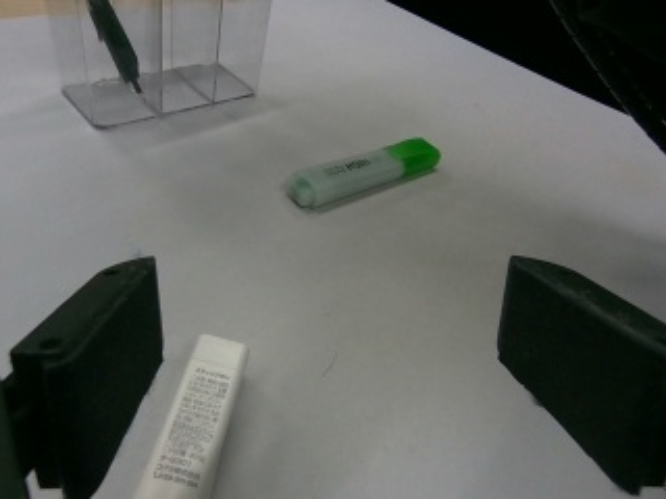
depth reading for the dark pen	10 in.
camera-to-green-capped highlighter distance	11 in.
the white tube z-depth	6 in.
